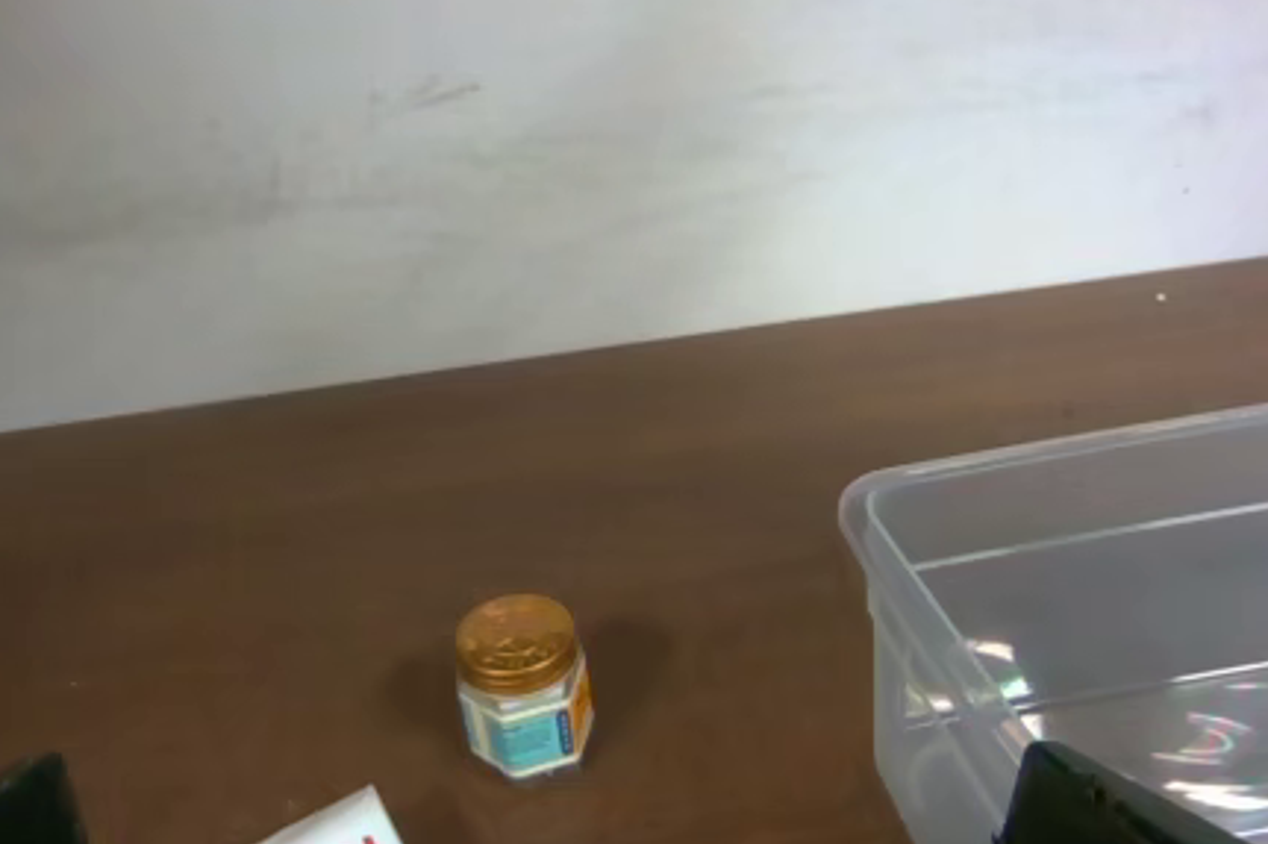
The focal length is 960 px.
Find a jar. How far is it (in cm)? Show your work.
Position in the image: (528, 710)
Edges: (508, 598), (538, 775)
Span in pixels = √((538 − 508)² + (775 − 598)²) = 180 px
Physical span ≈ 6.0 cm
Depth = focal length × physical span ÷ span in pixels = 960 × 6.0 ÷ 180 = 32.0 cm
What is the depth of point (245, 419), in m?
0.62
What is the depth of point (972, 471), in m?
0.27
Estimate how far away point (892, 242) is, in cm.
61.8
